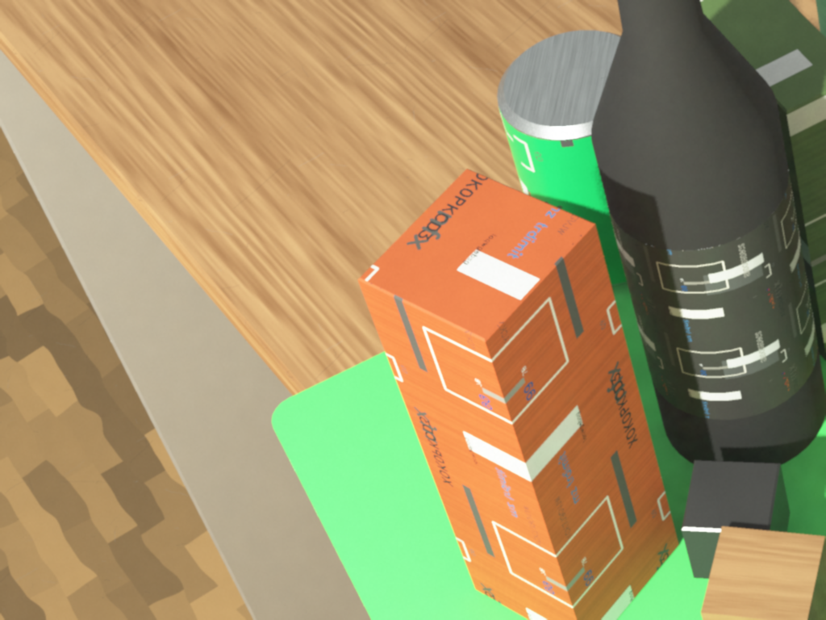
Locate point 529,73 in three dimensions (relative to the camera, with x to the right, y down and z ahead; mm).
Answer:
(55, -112, 1072)

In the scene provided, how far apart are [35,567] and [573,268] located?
1.532 m

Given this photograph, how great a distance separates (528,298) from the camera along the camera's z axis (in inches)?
33.11

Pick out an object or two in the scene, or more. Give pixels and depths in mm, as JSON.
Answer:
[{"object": "box", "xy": [524, 400], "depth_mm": 865}]

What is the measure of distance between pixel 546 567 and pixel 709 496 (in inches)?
3.26

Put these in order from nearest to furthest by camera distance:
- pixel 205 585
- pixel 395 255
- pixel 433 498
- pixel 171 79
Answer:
pixel 395 255 < pixel 433 498 < pixel 171 79 < pixel 205 585

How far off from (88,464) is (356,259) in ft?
4.100

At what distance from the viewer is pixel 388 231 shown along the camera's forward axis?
46.71 inches

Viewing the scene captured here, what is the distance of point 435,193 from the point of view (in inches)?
47.13

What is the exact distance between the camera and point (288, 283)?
117.8cm

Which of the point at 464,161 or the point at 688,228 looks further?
the point at 464,161

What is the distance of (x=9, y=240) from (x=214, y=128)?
141.1 centimetres

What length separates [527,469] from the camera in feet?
2.903

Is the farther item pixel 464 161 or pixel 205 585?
pixel 205 585

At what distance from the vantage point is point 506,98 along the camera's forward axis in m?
1.064

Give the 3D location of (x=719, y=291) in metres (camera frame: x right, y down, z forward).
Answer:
(0.127, -0.007, 0.934)

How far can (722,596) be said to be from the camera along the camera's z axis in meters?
0.930

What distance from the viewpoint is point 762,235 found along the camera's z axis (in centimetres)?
92.2
